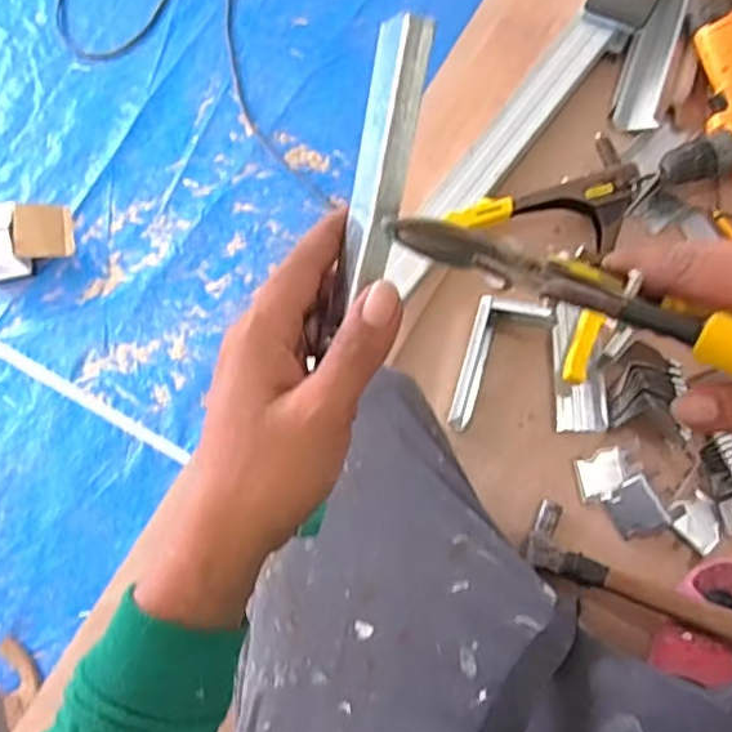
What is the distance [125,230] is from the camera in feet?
5.510

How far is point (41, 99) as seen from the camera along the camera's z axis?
181.4cm

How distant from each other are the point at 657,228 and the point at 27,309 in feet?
4.445

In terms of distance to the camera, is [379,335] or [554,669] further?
[554,669]

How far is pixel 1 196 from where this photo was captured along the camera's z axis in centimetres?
173.4

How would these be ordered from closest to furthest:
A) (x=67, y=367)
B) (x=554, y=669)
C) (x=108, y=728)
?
(x=108, y=728) < (x=554, y=669) < (x=67, y=367)

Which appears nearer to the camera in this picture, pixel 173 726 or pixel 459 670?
pixel 173 726

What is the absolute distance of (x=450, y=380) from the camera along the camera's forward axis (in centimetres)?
75.0

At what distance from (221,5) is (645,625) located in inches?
69.12

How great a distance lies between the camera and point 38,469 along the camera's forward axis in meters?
1.506

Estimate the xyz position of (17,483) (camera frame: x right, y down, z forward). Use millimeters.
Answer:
(-728, 249, 1506)

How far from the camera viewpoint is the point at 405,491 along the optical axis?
0.522m

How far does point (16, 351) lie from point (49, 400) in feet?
0.513

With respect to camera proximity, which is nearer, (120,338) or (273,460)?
(273,460)

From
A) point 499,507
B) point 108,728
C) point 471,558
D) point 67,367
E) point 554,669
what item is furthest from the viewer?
point 67,367

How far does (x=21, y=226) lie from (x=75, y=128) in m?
0.342

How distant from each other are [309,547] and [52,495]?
1142mm

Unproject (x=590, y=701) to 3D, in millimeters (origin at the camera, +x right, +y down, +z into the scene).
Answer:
(125, 188, 403)

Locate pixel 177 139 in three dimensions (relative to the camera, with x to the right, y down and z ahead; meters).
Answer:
(-0.452, -0.535, 1.758)

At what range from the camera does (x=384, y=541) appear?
1.678 feet

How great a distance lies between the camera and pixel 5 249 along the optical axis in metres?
1.597

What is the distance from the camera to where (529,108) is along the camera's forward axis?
2.747 ft

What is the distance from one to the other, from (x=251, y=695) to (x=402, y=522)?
0.173 metres
